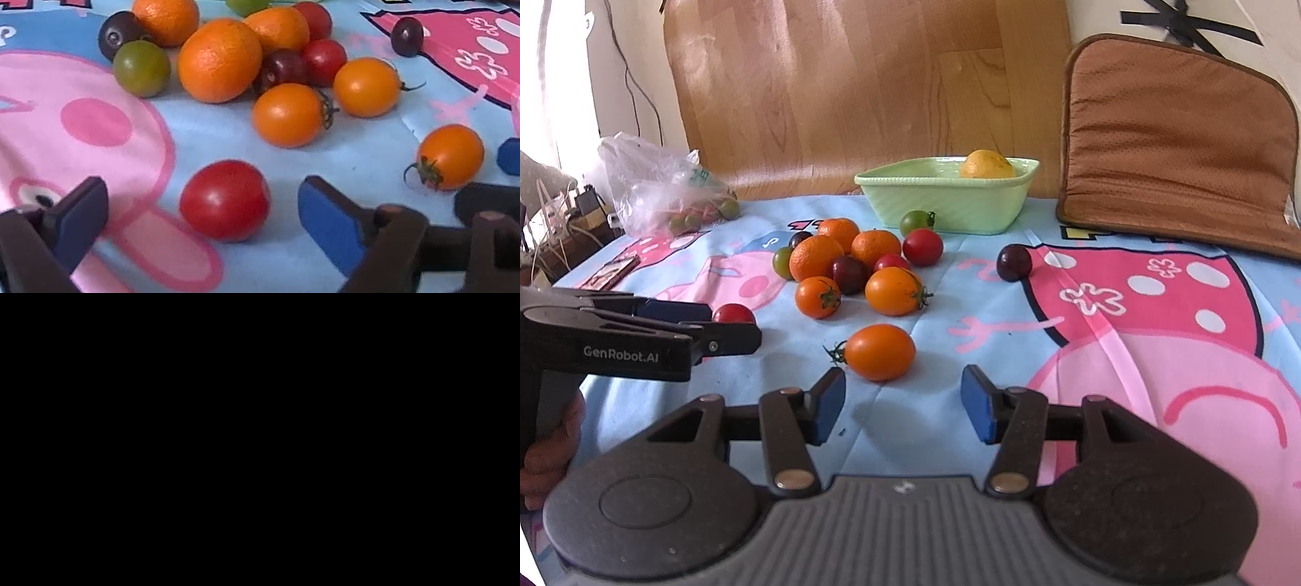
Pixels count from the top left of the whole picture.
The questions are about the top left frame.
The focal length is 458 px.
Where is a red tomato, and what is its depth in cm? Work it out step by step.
Location: (225, 198)
Endpoints: (197, 232), (258, 170)
Apparent size = √((258 − 197)² + (232 − 170)²) = 87 px
True size ≈ 2.9 cm
Depth = focal length × true size ÷ apparent size = 458 × 2.9 ÷ 87 = 15.3 cm
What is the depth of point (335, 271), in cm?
14.3
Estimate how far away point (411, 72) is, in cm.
25.9
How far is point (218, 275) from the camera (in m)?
0.138
